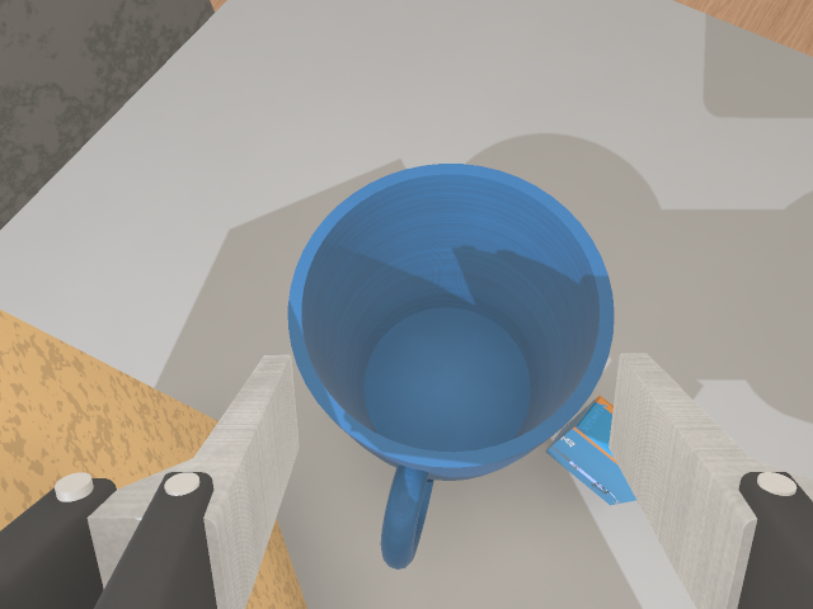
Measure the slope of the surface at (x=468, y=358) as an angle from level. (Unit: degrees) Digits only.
0
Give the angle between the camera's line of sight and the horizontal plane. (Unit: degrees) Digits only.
69
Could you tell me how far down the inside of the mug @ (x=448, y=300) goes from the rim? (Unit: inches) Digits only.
4.2
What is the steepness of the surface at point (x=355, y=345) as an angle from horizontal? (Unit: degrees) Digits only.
85
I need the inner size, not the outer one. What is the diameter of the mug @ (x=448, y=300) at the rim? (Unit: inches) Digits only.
3.5
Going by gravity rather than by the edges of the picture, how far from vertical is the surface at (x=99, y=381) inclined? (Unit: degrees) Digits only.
0
